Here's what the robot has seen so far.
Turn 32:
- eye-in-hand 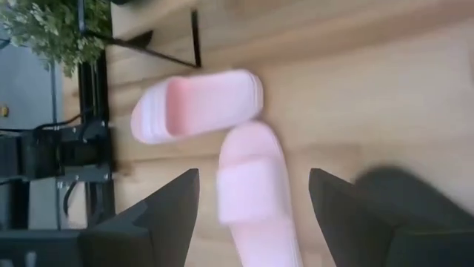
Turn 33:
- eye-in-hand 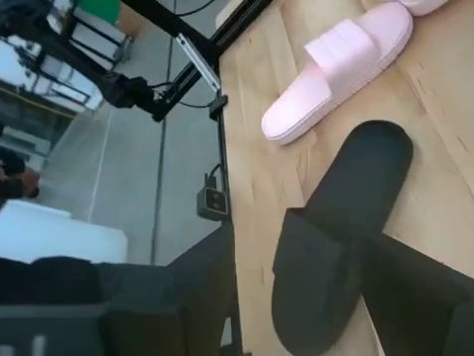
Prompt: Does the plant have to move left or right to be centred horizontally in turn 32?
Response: Right.

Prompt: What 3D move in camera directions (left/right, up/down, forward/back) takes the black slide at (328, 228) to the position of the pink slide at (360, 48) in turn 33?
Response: 5.0 centimeters to the right / 21.5 centimeters up / 5.7 centimeters forward.

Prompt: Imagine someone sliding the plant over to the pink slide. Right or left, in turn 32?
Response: Right.

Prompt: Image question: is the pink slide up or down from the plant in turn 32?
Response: Down.

